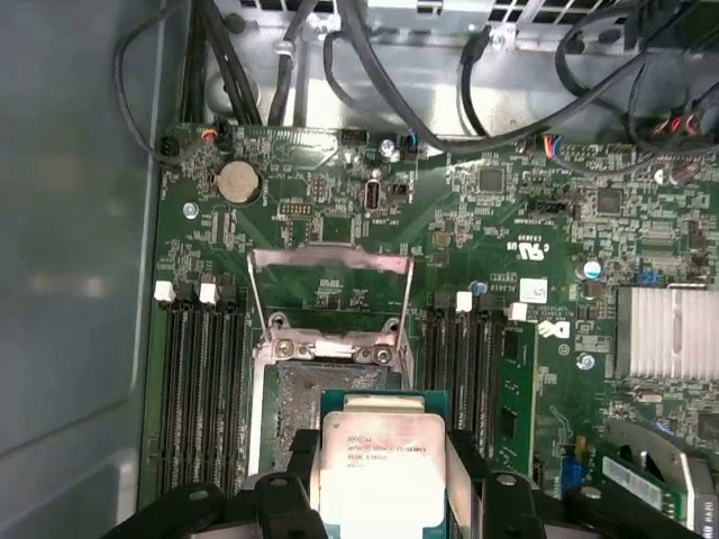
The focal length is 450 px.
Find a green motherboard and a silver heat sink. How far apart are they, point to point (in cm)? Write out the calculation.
Green motherboard: at (562, 257), depth ≈ 21.5 cm
Silver heat sink: at (670, 332), depth ≈ 20.2 cm
Difference in the image plane ≈ 5.6 cm
Depth difference = 21.5 - 20.2 = 1.3 cm
Distance = √(difference in the image plane² + depth difference²) = √(5.6² + 1.3²) = 5.7 cm
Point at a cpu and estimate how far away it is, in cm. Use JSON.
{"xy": [387, 460], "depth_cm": 15.4}
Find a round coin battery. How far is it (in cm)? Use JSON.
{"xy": [237, 179], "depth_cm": 21.3}
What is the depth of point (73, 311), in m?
0.162
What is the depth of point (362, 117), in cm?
23.3
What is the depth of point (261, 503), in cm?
9.7
